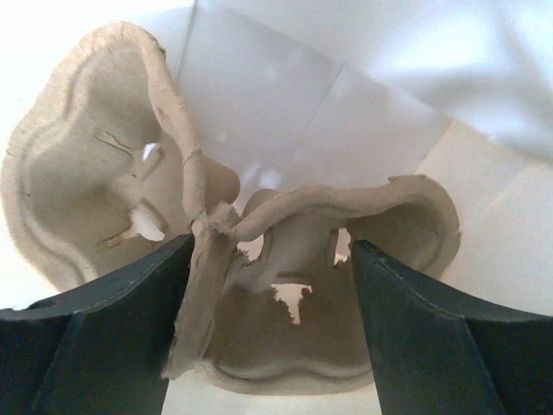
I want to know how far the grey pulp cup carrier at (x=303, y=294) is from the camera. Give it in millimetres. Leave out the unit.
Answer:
141
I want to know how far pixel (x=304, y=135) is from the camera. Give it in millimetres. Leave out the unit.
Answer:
194
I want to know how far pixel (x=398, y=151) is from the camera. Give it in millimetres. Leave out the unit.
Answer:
200
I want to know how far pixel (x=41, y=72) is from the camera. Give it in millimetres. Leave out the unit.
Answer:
172
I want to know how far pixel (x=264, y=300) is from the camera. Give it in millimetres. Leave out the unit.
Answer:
135
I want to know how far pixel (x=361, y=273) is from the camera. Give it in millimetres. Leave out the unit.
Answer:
136
